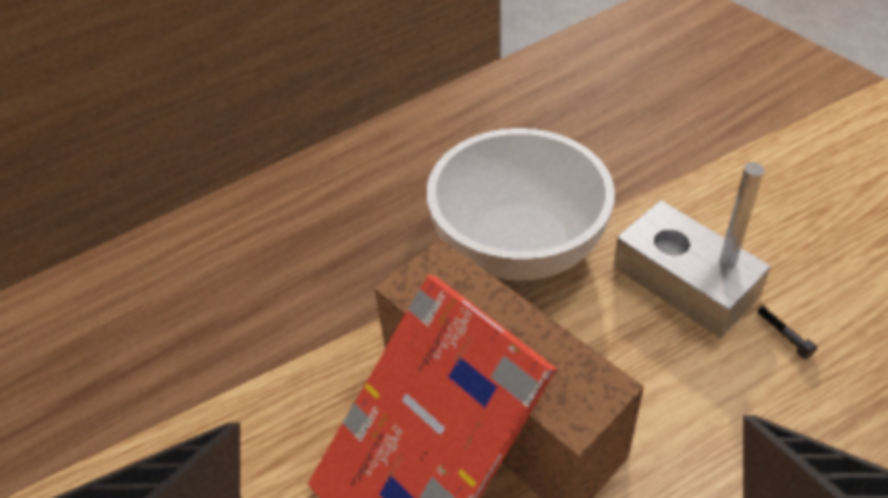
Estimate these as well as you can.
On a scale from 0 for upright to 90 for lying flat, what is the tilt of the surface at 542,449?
0 degrees
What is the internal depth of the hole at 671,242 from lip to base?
0.9 cm
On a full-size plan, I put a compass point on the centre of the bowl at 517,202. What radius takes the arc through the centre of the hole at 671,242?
8.7 cm
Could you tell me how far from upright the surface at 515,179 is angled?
38 degrees
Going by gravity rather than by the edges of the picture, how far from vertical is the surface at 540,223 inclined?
90 degrees
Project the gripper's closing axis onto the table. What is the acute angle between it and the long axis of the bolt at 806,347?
57 degrees
